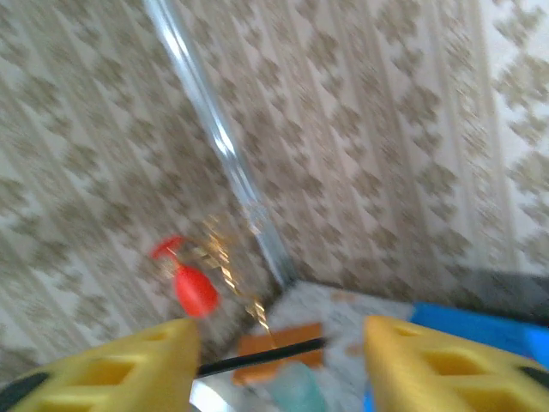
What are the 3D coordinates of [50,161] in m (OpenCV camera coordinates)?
(-0.430, -0.083, 0.628)

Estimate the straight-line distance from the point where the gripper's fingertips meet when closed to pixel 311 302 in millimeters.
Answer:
828

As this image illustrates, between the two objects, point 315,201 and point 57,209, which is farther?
point 315,201

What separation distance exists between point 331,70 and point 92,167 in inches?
20.04

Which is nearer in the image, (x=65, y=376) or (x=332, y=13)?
(x=65, y=376)

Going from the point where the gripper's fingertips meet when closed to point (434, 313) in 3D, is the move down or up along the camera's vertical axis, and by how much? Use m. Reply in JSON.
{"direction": "down", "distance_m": 0.150}

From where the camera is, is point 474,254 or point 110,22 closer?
point 474,254

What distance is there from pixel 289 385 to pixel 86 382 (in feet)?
1.862

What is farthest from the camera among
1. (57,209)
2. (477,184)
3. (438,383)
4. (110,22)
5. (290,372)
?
(110,22)

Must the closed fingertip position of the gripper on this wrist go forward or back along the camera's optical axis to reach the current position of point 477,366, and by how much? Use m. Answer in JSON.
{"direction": "back", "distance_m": 0.027}

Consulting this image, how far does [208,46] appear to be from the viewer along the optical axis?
0.760 meters

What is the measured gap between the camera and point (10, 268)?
58.7cm

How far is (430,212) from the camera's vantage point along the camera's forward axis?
2.050ft

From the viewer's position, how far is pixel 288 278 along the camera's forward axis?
3.393ft

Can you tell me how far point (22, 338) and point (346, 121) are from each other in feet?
2.345

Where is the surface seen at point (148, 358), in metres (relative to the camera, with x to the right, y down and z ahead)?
(-0.026, 0.031, 0.068)

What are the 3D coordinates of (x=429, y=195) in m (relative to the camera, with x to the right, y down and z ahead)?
(0.278, -0.019, 0.608)

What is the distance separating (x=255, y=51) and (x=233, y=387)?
716 millimetres

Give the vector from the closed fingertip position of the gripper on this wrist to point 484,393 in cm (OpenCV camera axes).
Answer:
(3.5, -0.3, -3.5)

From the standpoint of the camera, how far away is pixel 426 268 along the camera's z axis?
2.288 ft

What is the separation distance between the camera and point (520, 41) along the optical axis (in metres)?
0.416

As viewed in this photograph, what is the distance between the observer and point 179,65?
0.793m

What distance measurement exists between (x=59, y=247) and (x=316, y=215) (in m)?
0.556

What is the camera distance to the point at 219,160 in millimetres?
886

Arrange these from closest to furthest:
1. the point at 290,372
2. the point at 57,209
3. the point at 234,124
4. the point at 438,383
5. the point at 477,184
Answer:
the point at 438,383
the point at 477,184
the point at 290,372
the point at 57,209
the point at 234,124

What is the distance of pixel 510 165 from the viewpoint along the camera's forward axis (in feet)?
1.626

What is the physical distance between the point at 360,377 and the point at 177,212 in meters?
0.536
